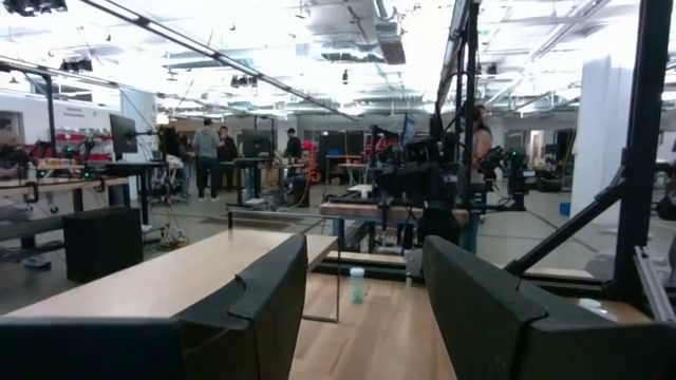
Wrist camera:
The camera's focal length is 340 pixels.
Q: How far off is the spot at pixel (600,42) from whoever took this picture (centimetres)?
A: 375.2 cm
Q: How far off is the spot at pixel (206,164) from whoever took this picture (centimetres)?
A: 471.1 cm
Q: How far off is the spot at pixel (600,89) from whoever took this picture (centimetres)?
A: 370.5 cm
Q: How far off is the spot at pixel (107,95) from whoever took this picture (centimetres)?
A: 449.2 cm
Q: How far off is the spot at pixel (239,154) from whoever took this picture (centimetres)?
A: 469.5 cm
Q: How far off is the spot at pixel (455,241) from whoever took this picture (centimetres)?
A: 70.6 cm
